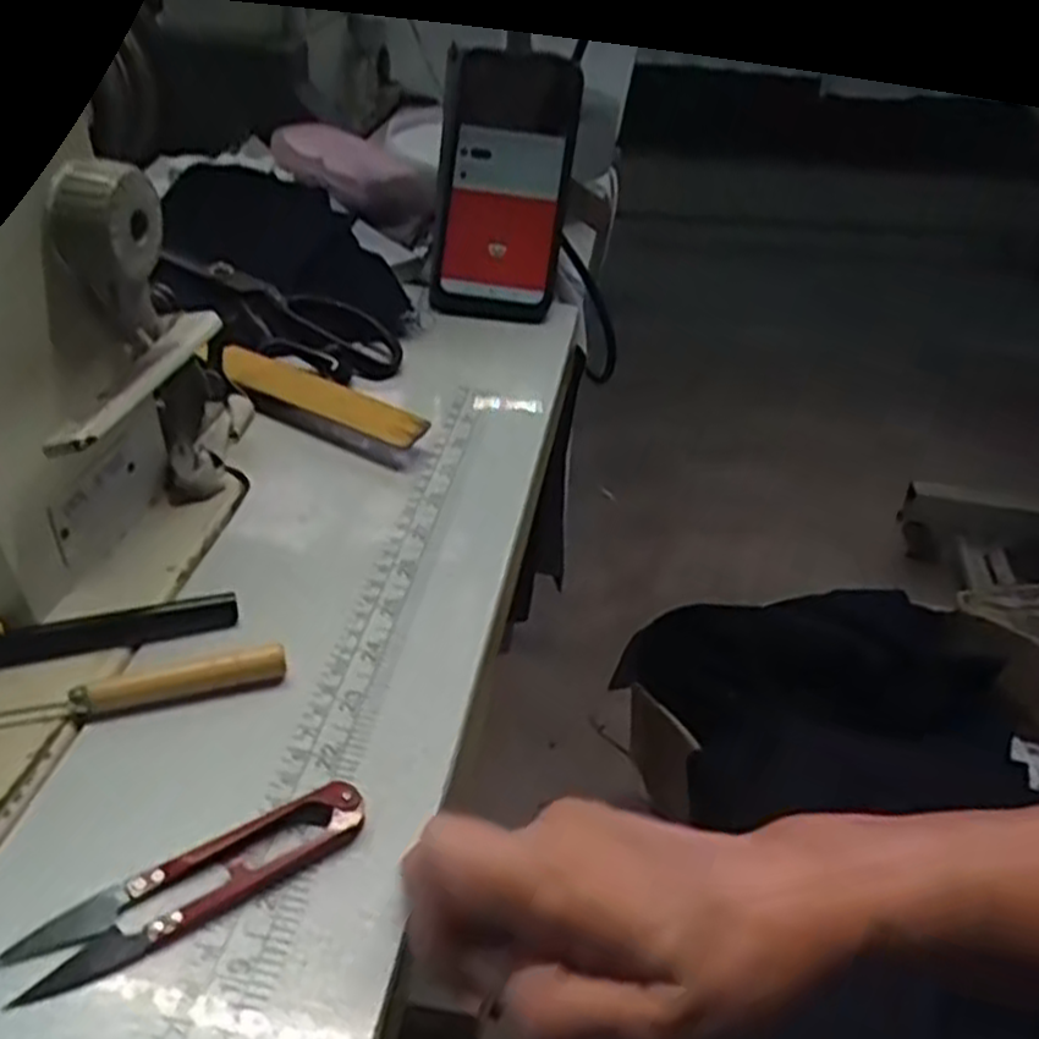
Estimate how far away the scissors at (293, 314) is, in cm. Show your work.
Edges: (161, 265), (402, 347)
Physical size across the line of sight ≈ 14.7 cm
Size in the image = sqrt((402 - 161)^2 + (347 - 265)^2) = 255 px
Focal length ≈ 930 px
Distance = focal length * physical size / size in the image = 930 * 14.7 / 255 = 53.6 cm
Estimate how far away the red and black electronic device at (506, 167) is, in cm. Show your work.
Edges: (515, 53), (492, 319)
Physical size across the line of sight ≈ 16.7 cm
Size in the image = sqrt((515 - 492)^2 + (319 - 53)^2) = 267 px
Distance = focal length * physical size / size in the image = 930 * 16.7 / 267 = 58.2 cm
